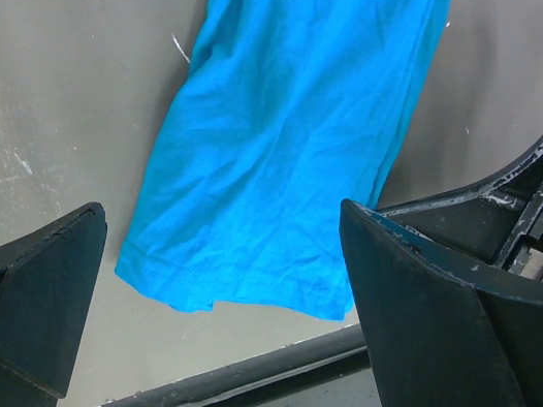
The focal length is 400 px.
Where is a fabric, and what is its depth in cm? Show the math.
Pixel: (287, 122)
Endpoints: (190, 68), (404, 134)
Apparent size = √((404 − 190)² + (134 − 68)²) = 224 px
Actual size ≈ 13.5 cm
Depth = focal length × actual size ÷ apparent size = 400 × 13.5 ÷ 224 = 24.1 cm
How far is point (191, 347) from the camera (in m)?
0.27
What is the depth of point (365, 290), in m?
0.12
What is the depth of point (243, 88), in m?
0.21
